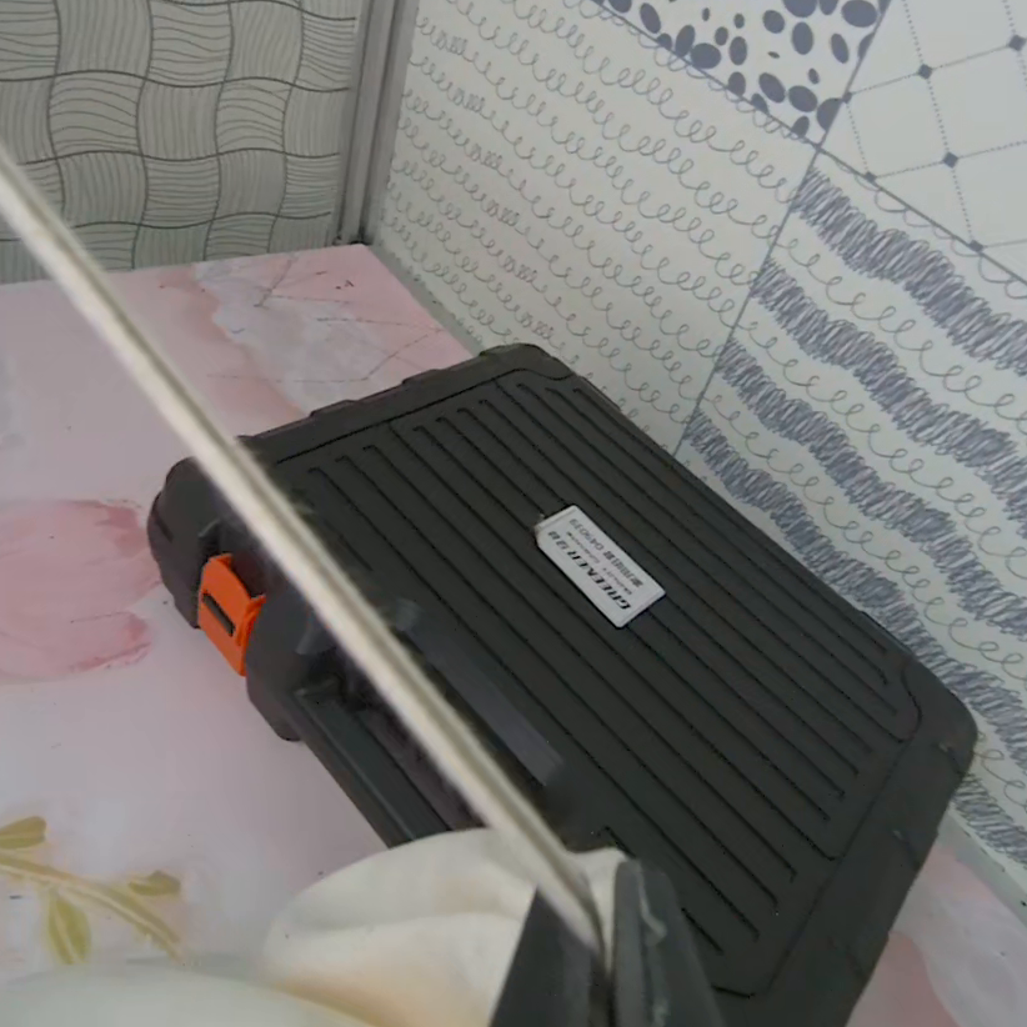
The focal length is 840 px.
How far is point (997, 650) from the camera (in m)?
0.476
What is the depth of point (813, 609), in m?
0.476
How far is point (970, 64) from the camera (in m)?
0.418
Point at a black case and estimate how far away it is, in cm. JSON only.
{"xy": [735, 739], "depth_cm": 39.2}
